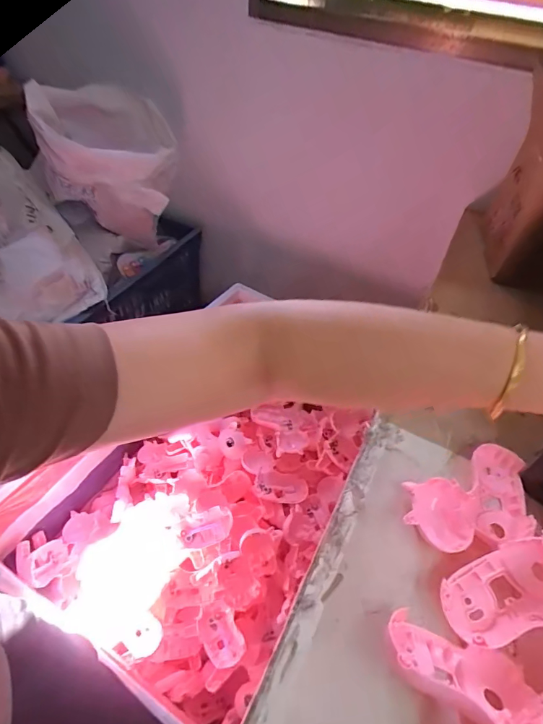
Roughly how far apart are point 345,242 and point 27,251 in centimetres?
101.5

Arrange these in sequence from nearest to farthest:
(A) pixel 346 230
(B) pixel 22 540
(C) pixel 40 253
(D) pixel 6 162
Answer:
1. (B) pixel 22 540
2. (C) pixel 40 253
3. (D) pixel 6 162
4. (A) pixel 346 230

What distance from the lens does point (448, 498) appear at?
0.432 m

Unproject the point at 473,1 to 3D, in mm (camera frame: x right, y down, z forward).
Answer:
(361, -645, 735)

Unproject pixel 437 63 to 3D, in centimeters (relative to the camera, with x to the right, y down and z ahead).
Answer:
(32.2, -57.6, 79.3)

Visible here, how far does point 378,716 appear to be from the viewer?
325 mm

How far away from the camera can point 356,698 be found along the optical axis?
0.332m

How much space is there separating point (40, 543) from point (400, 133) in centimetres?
126.7

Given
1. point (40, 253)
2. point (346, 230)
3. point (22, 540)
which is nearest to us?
point (22, 540)

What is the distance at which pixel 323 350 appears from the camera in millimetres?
273

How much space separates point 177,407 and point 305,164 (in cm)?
106.5

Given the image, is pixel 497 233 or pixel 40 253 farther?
pixel 40 253

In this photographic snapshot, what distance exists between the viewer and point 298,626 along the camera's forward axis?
0.360 m

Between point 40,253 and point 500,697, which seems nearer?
point 500,697

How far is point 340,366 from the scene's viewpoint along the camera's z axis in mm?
273

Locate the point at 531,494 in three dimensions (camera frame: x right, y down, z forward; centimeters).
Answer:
(29.6, 15.1, 46.8)

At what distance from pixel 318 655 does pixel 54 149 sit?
1021 mm

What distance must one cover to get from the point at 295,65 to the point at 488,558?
90.1 cm

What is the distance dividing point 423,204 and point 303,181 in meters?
0.410

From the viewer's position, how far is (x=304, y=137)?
1045 mm

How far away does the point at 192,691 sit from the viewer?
74.8 centimetres

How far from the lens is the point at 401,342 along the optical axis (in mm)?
266

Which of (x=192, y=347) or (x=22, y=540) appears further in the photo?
(x=22, y=540)
